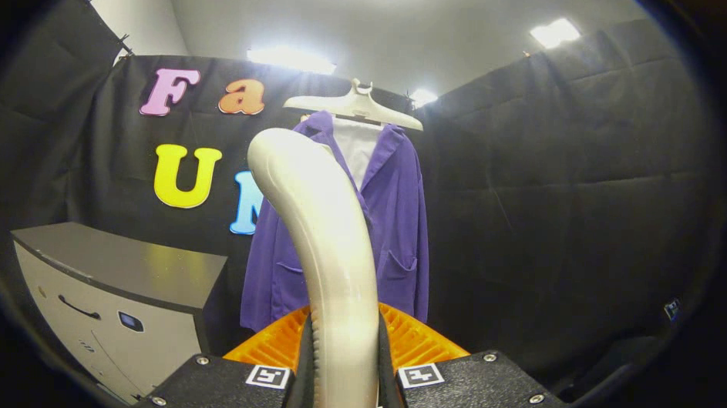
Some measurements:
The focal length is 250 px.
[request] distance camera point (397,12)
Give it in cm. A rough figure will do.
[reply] 159 cm
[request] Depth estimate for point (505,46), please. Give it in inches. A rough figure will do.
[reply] 72 in
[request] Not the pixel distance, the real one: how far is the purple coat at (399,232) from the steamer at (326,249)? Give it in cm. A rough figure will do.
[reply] 49 cm
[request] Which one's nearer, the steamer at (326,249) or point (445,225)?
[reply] the steamer at (326,249)
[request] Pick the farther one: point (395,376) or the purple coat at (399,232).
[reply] the purple coat at (399,232)
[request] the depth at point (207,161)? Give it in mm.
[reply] 912 mm
